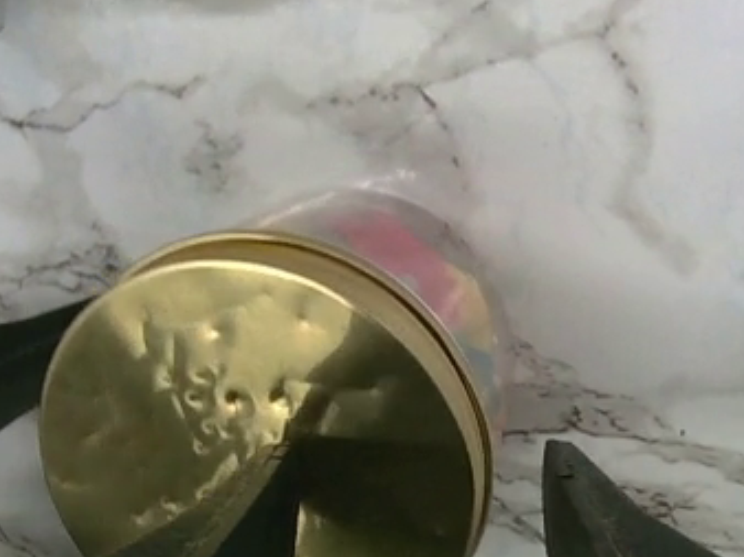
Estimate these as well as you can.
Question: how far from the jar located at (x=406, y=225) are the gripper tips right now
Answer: My estimate: 67 millimetres.

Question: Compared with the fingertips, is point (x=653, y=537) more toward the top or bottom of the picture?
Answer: Point (x=653, y=537) is closer to the bottom edge than the fingertips.

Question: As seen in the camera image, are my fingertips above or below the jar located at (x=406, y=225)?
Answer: In the camera image, the fingertips are below the jar located at (x=406, y=225).

